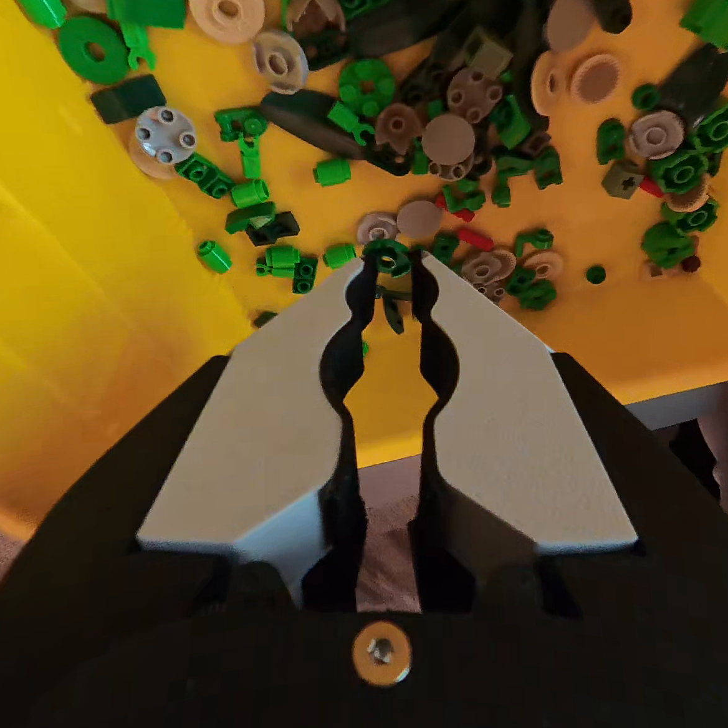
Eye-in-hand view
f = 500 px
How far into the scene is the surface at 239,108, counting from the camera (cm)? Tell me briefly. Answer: About 13.8 centimeters from the camera.
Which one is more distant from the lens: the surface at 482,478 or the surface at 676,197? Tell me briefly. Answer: Looks like the surface at 676,197.
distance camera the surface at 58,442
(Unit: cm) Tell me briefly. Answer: Somewhere near 11.4 centimeters.
